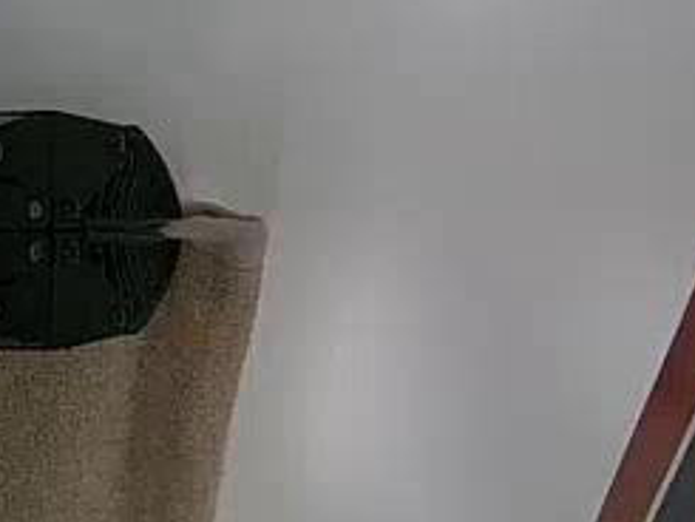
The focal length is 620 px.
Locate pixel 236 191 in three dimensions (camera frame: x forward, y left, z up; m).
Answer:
(0.240, 0.042, 0.027)

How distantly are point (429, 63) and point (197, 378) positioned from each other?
0.16 meters

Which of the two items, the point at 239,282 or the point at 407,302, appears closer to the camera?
the point at 239,282

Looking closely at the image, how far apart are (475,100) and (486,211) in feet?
0.20

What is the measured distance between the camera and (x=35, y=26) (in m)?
0.18

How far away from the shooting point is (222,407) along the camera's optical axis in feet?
0.82

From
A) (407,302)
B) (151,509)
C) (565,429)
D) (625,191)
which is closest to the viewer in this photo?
(151,509)

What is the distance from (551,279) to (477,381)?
77 millimetres

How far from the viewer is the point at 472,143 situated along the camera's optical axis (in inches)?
11.43

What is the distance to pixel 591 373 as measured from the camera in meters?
0.45

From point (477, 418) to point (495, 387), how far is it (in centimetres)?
2.3

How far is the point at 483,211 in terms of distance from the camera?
12.37 inches

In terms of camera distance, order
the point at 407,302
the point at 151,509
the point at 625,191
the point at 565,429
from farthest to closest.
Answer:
the point at 565,429 → the point at 625,191 → the point at 407,302 → the point at 151,509

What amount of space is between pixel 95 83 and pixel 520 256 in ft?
0.78

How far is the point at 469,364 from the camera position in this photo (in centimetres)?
36.3

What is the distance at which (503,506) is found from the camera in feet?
1.50

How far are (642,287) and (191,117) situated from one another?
1.151 feet

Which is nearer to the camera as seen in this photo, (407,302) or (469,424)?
(407,302)

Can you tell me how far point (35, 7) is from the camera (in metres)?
0.18

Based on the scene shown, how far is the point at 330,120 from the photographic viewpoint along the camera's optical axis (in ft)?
0.81

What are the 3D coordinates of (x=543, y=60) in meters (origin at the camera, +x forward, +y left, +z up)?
(0.292, -0.097, 0.099)

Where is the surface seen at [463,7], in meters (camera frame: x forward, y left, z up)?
(0.255, -0.050, 0.109)
